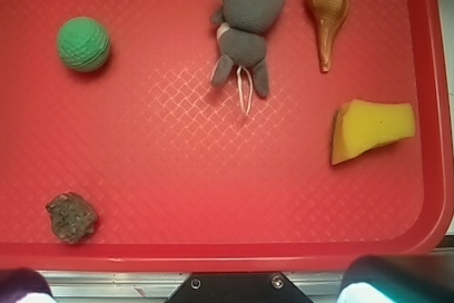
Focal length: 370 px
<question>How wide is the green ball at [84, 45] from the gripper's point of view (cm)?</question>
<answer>4.2 centimetres</answer>
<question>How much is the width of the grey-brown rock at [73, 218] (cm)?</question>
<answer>3.6 centimetres</answer>
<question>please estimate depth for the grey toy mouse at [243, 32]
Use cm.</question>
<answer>28.4 centimetres</answer>
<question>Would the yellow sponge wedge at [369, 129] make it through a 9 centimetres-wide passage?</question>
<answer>yes</answer>
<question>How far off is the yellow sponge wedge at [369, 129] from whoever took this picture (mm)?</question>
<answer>281 millimetres</answer>
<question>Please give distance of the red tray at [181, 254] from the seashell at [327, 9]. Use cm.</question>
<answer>22.8 centimetres</answer>
